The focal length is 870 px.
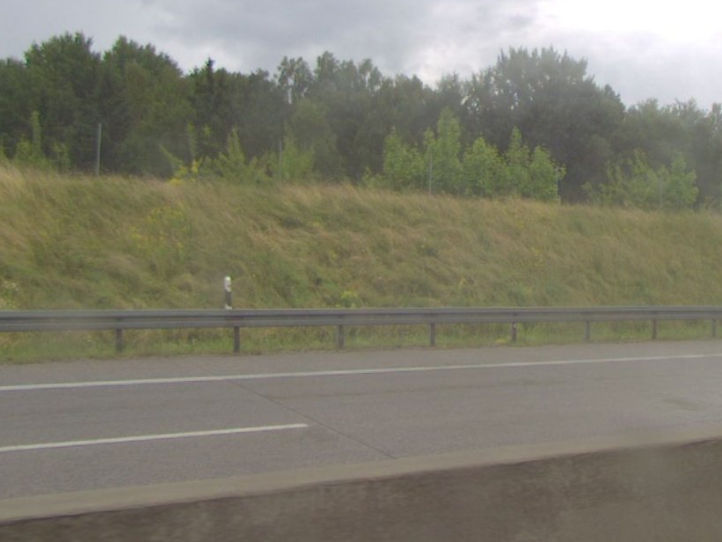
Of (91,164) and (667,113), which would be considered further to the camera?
(667,113)

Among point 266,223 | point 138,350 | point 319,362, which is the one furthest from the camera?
point 266,223

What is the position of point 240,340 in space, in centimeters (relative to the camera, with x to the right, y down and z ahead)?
(-212, 120, 1590)

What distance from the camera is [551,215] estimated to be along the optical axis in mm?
27850

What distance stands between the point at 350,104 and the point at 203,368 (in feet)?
207

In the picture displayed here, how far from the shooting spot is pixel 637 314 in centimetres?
2383

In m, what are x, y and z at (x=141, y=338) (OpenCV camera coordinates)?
(-3.63, 1.08, 14.95)

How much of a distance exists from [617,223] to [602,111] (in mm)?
44582

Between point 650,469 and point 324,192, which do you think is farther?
point 324,192

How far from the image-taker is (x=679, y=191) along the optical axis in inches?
1368

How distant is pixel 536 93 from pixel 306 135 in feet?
66.8

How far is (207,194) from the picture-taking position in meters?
23.1

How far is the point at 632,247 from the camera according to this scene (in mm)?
27324

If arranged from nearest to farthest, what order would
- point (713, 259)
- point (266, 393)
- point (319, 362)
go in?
point (266, 393) < point (319, 362) < point (713, 259)

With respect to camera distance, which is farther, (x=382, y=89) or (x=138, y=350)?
(x=382, y=89)

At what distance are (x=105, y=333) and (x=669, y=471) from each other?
51.9 feet

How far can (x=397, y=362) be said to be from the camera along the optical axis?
13352 millimetres

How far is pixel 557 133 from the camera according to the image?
68993mm

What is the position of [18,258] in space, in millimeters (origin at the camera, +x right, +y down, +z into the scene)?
(-7205, -266, 19125)

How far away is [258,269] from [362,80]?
57572 millimetres

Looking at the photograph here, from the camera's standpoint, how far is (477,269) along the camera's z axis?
77.5 ft

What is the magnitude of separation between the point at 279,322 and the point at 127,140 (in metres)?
44.5

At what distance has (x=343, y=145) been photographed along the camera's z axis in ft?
237
